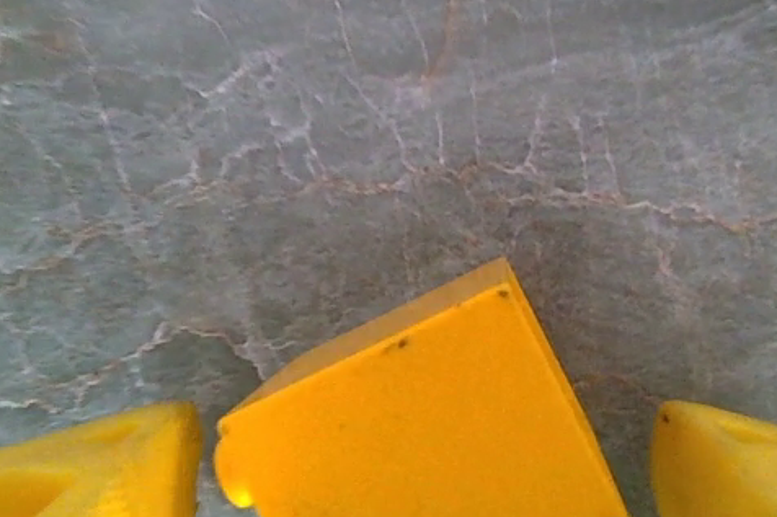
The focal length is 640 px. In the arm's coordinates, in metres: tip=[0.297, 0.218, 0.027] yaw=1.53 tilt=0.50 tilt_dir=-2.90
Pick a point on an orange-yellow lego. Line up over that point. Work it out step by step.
Orange-yellow lego: pixel (420, 452)
Going straight down, the gripper lands at: (427, 433)
Gap right in the image ≈ 0.003 m
Gap up in the image ≈ 0.005 m, ignoring height (the point only appears below the landing spot because of the viewpoint)
Image right, in the arm's axes = (cos(yaw), sin(yaw)) = (cos(1.53), sin(1.53)) = (0.041, 0.999)
Image up, in the arm's axes = (-sin(yaw), cos(yaw)) = (-0.999, 0.041)
Move = gap right × image right + gap up × image up = 0.003 × (0.041, 0.999) + 0.005 × (-0.999, 0.041) = (-0.005, 0.003) m
New position = tip + move = (0.297, 0.218) + (-0.005, 0.003) = (0.292, 0.221) m
Distance to move = √((-0.005)² + 0.003²) = 0.006 m
Lined up to begin with (within 0.02 m)? 0.006 < 0.02, so yes
